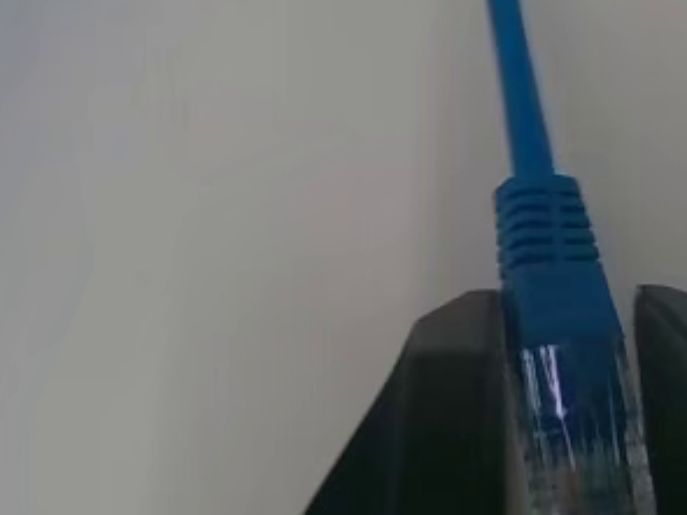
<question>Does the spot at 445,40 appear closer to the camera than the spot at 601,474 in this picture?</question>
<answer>No</answer>
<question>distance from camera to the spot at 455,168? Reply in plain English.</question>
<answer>The spot at 455,168 is at a depth of 0.121 m.</answer>
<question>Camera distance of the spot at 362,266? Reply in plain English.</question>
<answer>The estimated depth of the spot at 362,266 from the camera is 0.122 m.</answer>
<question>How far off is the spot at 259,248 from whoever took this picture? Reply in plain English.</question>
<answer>The spot at 259,248 appears at a camera distance of 0.130 m.</answer>
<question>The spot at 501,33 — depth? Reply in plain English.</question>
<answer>The distance from the camera to the spot at 501,33 comes out to 0.117 m.</answer>
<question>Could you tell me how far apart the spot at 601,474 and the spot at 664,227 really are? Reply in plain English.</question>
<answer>The direct distance between the spot at 601,474 and the spot at 664,227 works out to 0.035 m.</answer>
